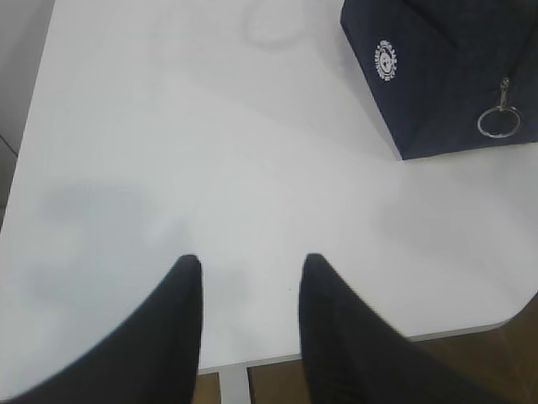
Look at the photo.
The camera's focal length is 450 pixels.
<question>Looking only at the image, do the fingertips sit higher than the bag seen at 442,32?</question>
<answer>no</answer>
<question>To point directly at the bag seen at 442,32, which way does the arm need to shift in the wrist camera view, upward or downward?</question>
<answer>up</answer>
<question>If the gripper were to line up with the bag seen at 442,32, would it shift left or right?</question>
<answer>right</answer>
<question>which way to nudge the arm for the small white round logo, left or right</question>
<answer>right</answer>
